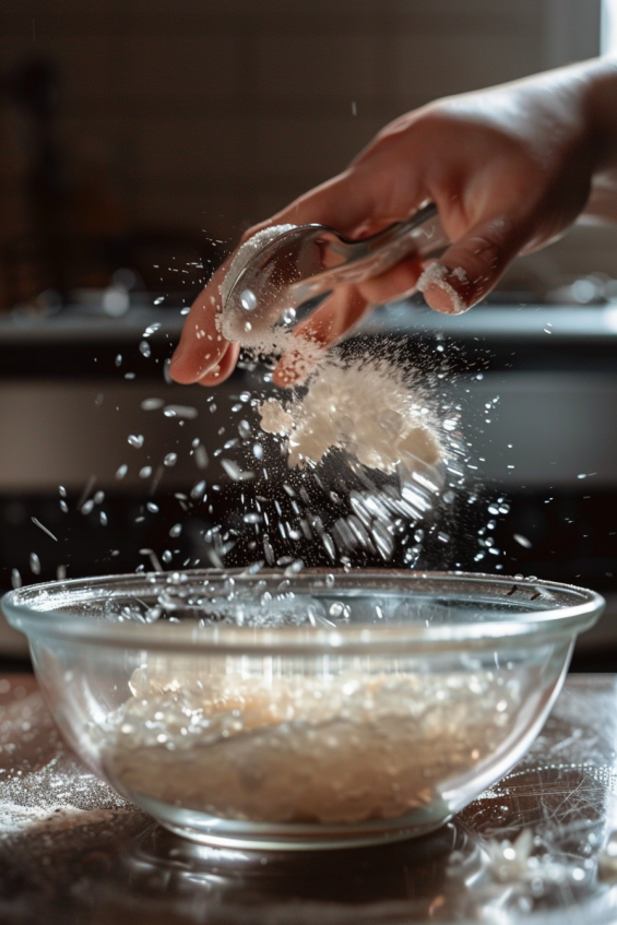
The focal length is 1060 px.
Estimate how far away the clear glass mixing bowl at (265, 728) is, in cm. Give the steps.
Endpoints: (3, 611), (601, 611)
Actual size ≈ 25.0 cm
Size in pixels = 601 - 3 = 598 px
Distance = focal length × actual size / size in pixels = 1060 × 25.0 / 598 = 44.3 cm
